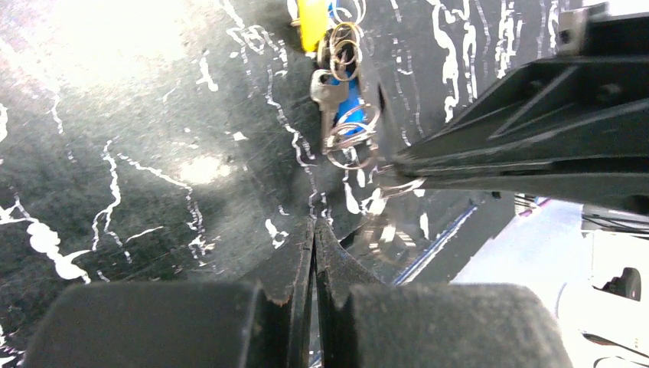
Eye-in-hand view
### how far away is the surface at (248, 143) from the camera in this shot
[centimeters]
approx. 18.6 centimeters

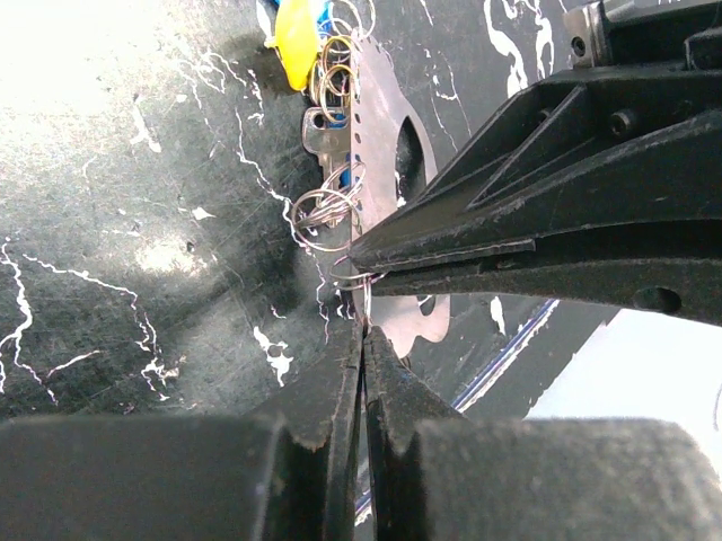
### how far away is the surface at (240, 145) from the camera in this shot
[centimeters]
approx. 19.7 centimeters

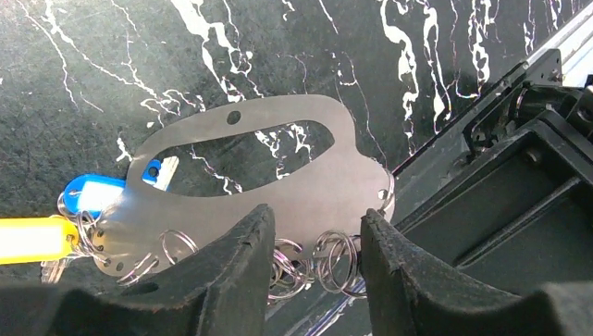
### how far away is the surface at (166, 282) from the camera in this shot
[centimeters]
approx. 7.7 centimeters

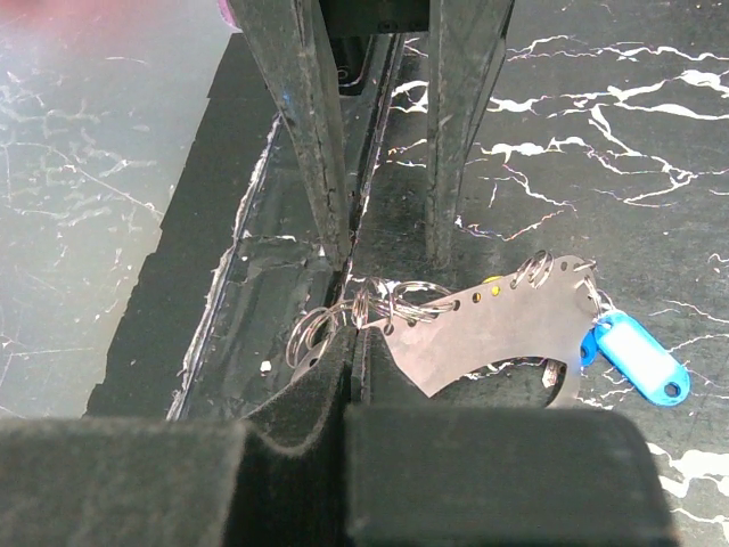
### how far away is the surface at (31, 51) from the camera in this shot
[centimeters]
approx. 42.3 centimeters

